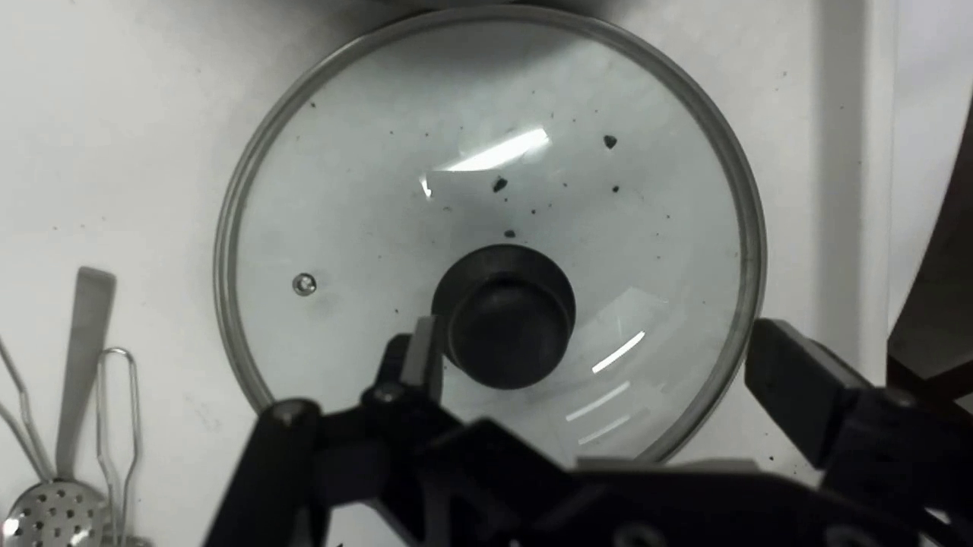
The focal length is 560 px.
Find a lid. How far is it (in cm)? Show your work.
Position in the image: (498, 126)
Edges: (233, 177), (763, 273)
Span in pixels = √((763 − 233)² + (273 − 177)²) = 539 px
True span ≈ 25.3 cm
Depth = focal length × true span ÷ span in pixels = 560 × 25.3 ÷ 539 = 26.3 cm
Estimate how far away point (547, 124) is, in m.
0.250
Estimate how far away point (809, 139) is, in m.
0.258
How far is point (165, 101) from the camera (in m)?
0.236
